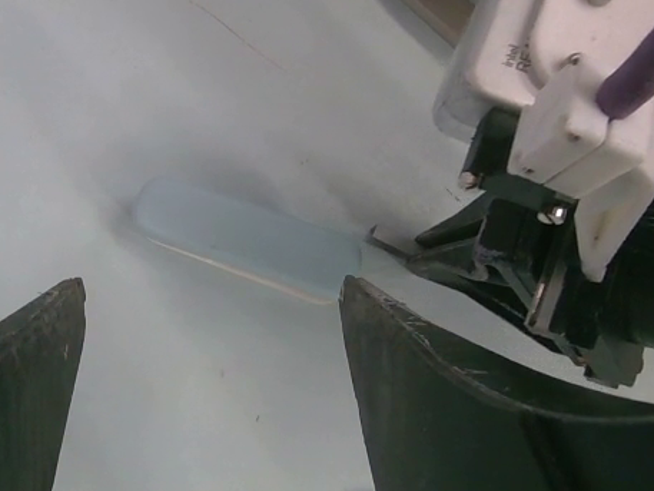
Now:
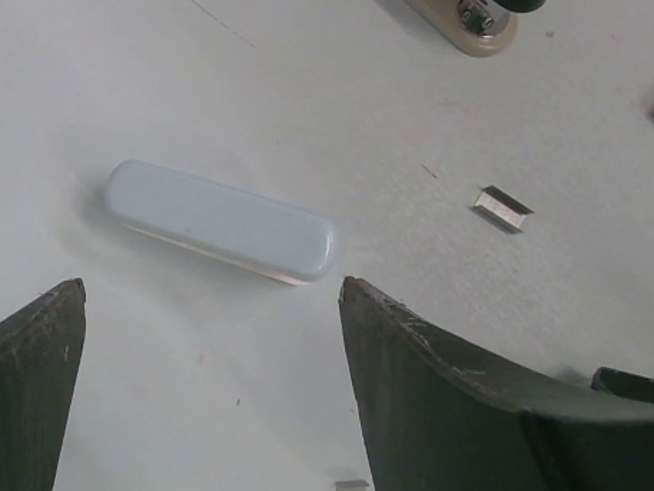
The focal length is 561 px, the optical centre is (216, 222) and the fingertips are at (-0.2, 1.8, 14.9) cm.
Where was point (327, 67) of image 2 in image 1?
[353, 91]
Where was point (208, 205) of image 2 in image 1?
[233, 223]
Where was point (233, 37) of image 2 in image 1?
[262, 60]
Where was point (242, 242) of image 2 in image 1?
[265, 259]
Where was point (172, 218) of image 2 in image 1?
[198, 235]
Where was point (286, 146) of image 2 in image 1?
[311, 166]
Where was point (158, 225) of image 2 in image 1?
[185, 242]
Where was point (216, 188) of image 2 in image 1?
[242, 206]
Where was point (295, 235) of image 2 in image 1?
[315, 252]
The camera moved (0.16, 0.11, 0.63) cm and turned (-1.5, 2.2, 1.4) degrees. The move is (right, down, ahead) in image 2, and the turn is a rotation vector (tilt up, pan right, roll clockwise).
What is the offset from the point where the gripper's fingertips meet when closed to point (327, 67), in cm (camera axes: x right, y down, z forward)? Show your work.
In image 1: (353, 91)
Lens distortion: small
Corrected for the turn = (353, 91) rotated by (1.5, -2.2, -1.4) degrees = (328, 74)
Shift in y = 74 - 67 = 7 px, too small to triangulate
Estimated depth ~ 29.5 cm
Right of the camera = (x - centre x) * depth / focal length = (327 - 216) * 29.5 / 561 = 5.8 cm
Down from the camera = (y - centre y) * depth / focal length = (67 - 222) * 29.5 / 561 = -8.2 cm
From the fingertips = (right, down, depth) - fingertips = (5.8, -8.2, 29.5) - (-0.2, 1.8, 14.9) = (6.0, -10.0, 14.6) cm
Would closing now pinch that exact spot? no
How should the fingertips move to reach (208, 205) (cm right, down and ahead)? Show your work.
In image 1: (233, 223)
Lens distortion: small
Corrected for the turn = (233, 223) rotated by (1.5, -2.2, -1.4) degrees = (211, 208)
Shift in x = 211 - 208 = 3 px, too small to triangulate
Estimated depth ~ 23.8 cm
Right of the camera = (x - centre x) * depth / focal length = (208 - 216) * 23.8 / 561 = -0.3 cm
Down from the camera = (y - centre y) * depth / focal length = (205 - 222) * 23.8 / 561 = -0.7 cm
From the fingertips = (right, down, depth) - fingertips = (-0.3, -0.7, 23.8) - (-0.2, 1.8, 14.9) = (-0.1, -2.5, 8.9) cm
Would closing now pinch that exact spot? no
